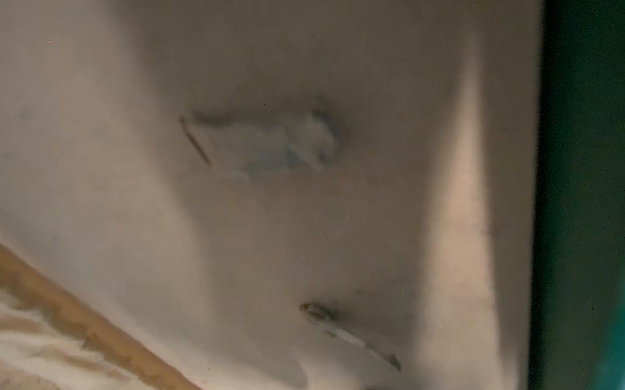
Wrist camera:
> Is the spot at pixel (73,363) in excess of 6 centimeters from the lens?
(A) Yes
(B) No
(A) Yes
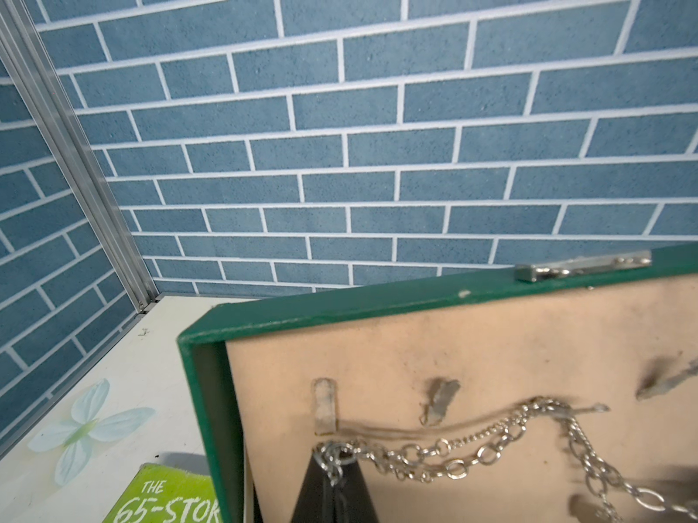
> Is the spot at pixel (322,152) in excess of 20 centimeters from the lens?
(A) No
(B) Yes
(B) Yes
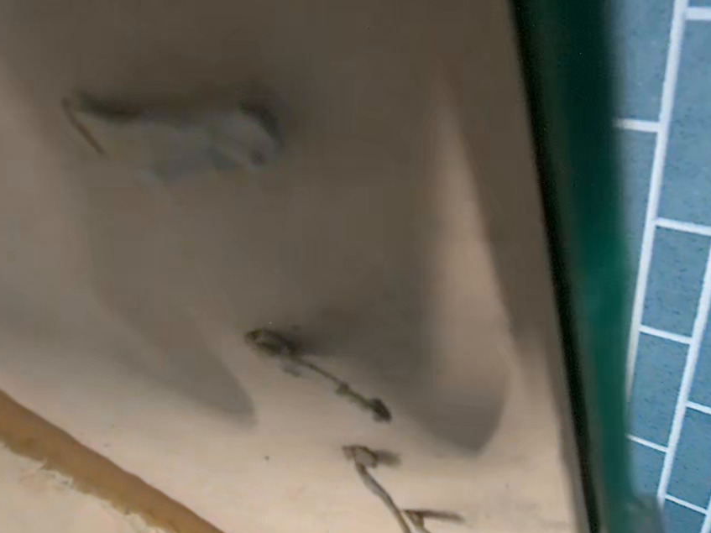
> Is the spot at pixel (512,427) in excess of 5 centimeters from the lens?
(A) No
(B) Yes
(B) Yes
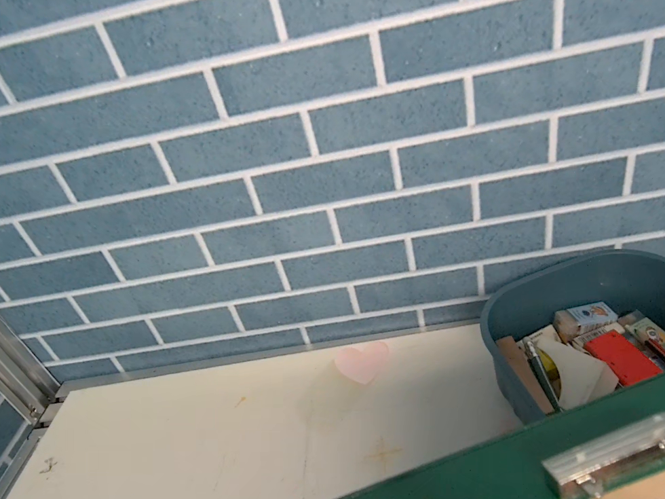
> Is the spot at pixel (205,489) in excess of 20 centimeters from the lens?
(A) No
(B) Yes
(B) Yes
